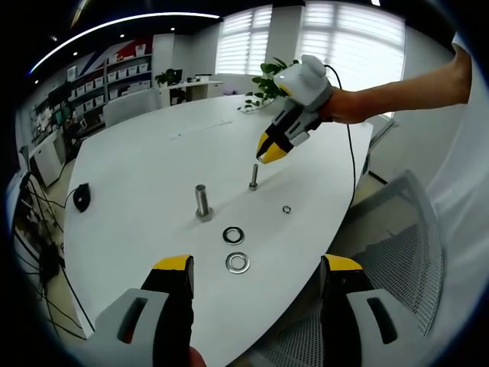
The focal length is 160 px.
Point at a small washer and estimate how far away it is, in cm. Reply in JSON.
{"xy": [228, 229], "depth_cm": 27.0}
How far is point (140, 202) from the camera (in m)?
0.29
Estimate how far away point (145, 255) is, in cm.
20.6
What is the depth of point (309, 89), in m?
0.19
